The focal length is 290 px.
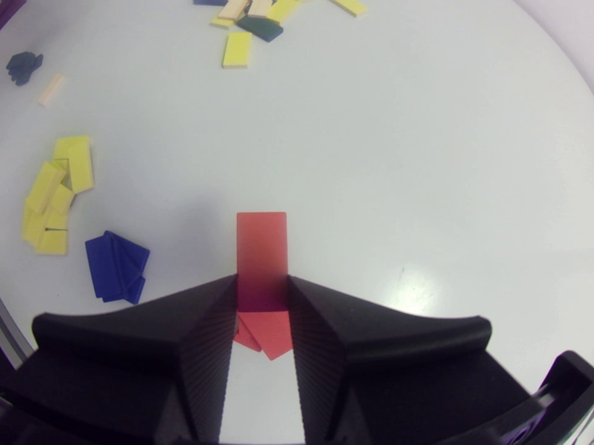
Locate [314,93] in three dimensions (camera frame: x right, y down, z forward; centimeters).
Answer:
(1.6, -10.5, 21.5)

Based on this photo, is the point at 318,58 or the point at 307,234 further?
the point at 318,58

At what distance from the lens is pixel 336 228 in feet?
0.657

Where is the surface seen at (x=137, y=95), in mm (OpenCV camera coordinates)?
(-139, -112, 203)

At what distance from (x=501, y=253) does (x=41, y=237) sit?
40.9cm

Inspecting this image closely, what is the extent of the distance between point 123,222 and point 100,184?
4.1 centimetres

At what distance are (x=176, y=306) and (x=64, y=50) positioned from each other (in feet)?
1.183

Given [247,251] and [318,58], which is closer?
[247,251]

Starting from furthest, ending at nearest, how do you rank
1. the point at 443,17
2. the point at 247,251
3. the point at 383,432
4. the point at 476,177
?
1. the point at 443,17
2. the point at 476,177
3. the point at 247,251
4. the point at 383,432

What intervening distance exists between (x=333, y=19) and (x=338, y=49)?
0.045 meters

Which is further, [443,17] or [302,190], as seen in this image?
[443,17]

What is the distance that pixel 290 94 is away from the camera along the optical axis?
0.213m

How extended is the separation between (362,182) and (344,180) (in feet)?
0.044

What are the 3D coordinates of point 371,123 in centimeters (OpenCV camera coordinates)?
(6.2, -7.9, 21.5)

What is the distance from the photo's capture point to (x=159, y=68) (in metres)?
0.209

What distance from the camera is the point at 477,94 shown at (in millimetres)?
233

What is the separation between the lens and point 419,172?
21.2cm

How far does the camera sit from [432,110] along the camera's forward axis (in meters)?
0.223

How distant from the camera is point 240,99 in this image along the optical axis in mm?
209

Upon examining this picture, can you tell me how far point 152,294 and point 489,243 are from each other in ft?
0.918

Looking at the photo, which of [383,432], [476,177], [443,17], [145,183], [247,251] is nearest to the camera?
[383,432]

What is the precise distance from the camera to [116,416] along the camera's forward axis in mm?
33

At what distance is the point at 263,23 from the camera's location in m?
0.219
